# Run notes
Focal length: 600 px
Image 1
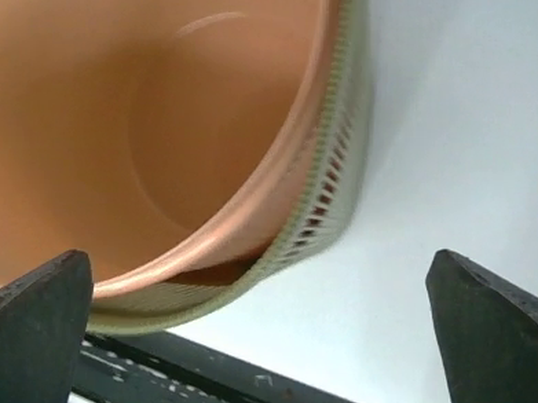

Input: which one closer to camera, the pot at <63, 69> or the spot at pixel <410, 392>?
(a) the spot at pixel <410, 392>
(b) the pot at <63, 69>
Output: (b)
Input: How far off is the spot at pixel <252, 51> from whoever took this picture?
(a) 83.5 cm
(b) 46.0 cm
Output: (b)
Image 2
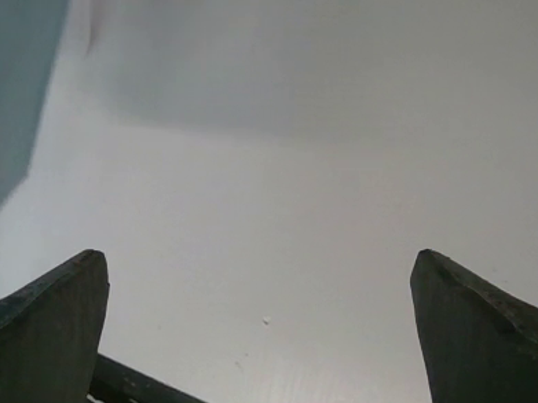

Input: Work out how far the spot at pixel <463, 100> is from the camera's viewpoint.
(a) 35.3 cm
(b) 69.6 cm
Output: (a)
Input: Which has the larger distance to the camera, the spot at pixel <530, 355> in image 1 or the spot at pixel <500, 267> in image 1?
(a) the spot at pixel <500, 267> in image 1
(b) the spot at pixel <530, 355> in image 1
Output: (a)
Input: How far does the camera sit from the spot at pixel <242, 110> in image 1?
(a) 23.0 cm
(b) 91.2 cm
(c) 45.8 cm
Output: (c)
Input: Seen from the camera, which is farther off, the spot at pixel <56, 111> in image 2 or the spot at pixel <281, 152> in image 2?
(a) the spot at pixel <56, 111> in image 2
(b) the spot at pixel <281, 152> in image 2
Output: (a)
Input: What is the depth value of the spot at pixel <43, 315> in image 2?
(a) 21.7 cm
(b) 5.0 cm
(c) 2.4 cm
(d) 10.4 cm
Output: (d)
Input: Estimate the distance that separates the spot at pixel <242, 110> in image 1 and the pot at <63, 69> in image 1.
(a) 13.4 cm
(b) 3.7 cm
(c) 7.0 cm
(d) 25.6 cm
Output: (a)
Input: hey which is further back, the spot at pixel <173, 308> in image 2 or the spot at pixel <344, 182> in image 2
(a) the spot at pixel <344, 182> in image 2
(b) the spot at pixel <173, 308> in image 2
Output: (b)
